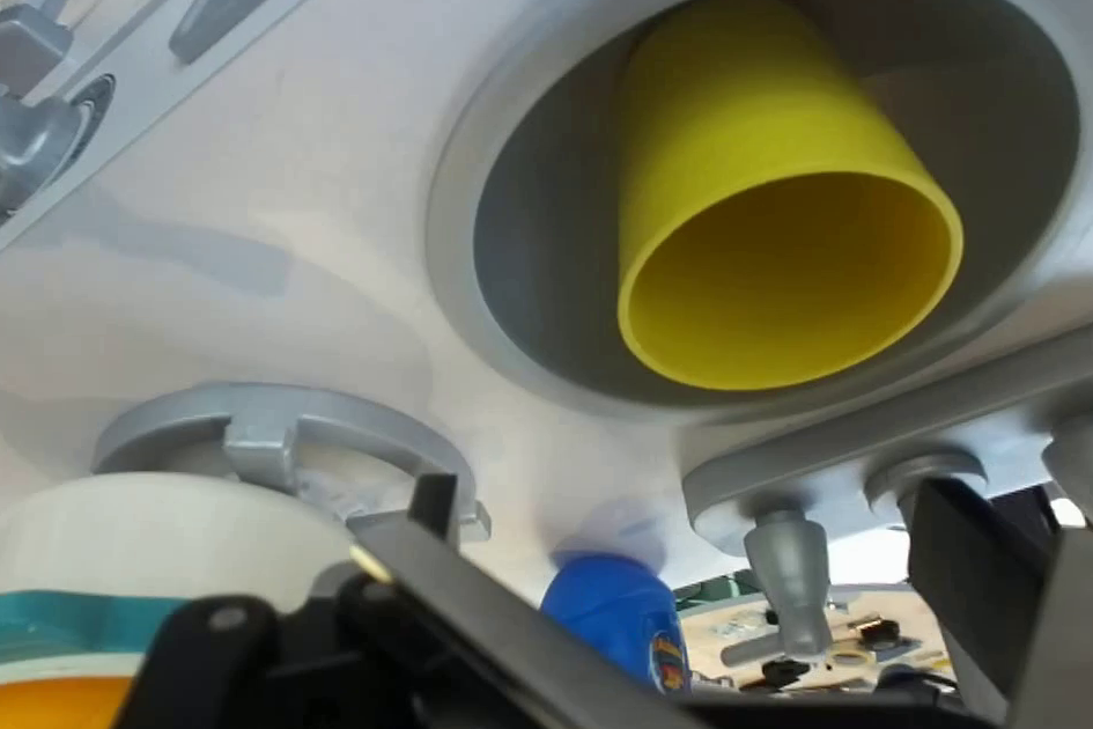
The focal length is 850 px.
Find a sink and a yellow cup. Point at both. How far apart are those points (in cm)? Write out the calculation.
Sink: at (536, 280), depth ≈ 22.0 cm
Yellow cup: at (710, 139), depth ≈ 17.1 cm
Difference across the image ≈ 4.1 cm
Depth difference = 22.0 - 17.1 = 4.9 cm
Straight-line distance = √(difference across the image² + depth difference²) = √(4.1² + 4.9²) = 6.4 cm
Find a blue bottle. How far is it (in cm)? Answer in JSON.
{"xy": [613, 615], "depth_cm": 33.3}
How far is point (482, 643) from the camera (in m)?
0.091
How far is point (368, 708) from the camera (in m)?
0.110
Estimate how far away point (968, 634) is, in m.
0.142
